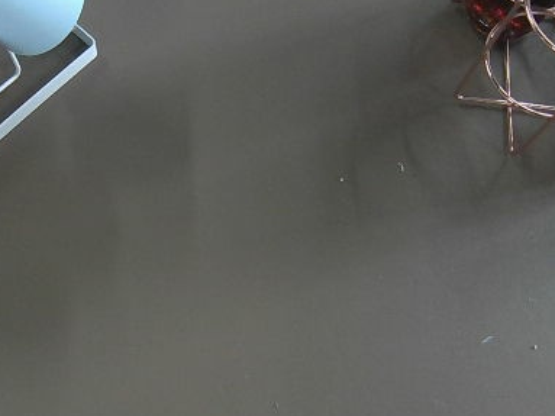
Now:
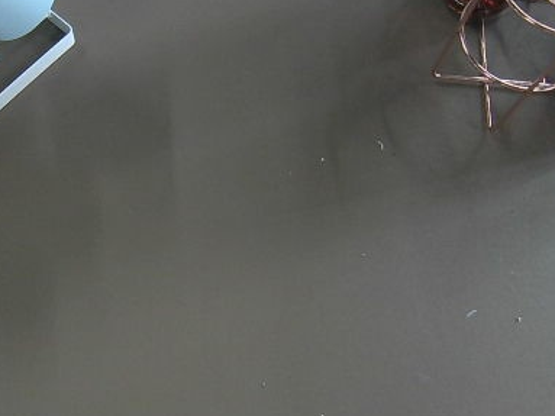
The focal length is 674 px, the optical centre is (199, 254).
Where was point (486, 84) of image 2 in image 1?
[509, 108]
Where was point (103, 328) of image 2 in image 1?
[118, 343]
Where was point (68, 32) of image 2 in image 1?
[92, 45]
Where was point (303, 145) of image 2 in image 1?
[323, 165]
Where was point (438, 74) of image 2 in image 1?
[461, 96]
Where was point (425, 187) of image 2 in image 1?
[444, 210]
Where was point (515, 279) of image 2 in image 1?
[532, 306]
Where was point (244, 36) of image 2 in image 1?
[266, 53]
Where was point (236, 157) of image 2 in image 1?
[256, 175]
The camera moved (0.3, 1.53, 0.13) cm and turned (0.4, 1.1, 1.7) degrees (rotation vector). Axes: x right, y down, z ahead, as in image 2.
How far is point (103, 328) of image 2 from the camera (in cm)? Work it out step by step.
Same point in image 1: (118, 343)
Lens distortion: small
Without the rotation = (118, 343) rotated by (-0.4, -1.1, -1.7) degrees = (108, 351)
Parallax in y = 351 - 328 = 23 px
Pixels from centre = 351 - 254 = 97 px
Depth = (focal length * move down - pixels from centre * move ahead) / parallax = (674 * 1.53 - 97 * 0.13) / 23 = (1031.22 - 12.61) / 23 = 1018.61 / 23 = 44.3 cm
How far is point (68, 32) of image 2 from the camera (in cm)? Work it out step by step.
Same point in image 1: (92, 45)
Lens distortion: small
Without the rotation = (92, 45) rotated by (-0.4, -1.1, -1.7) degrees = (73, 53)
Parallax in y = 53 - 32 = 21 px
Pixels from centre = 53 - 254 = -201 px
Depth = (focal length * move down - pixels from centre * move ahead) / parallax = (674 * 1.53 - (-201) * 0.13) / 21 = (1031.22 - (-26.13)) / 21 = 1057.35 / 21 = 50.3 cm
